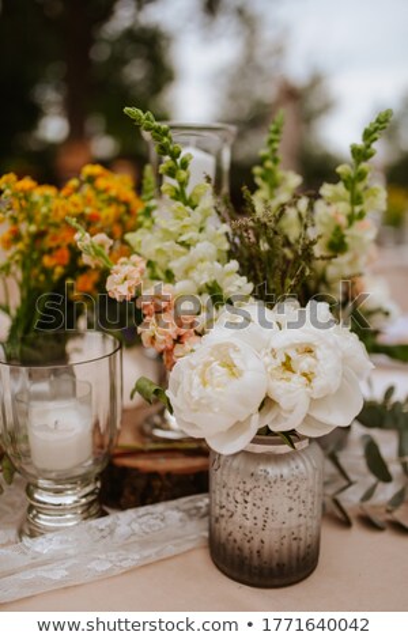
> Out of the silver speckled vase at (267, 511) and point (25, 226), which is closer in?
The silver speckled vase at (267, 511)
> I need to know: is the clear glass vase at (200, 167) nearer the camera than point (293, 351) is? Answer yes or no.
No
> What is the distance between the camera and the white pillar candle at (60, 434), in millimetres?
802 mm
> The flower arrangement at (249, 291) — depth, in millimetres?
786 mm
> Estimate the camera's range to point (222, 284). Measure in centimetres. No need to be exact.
79 cm
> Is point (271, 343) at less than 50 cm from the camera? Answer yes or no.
No
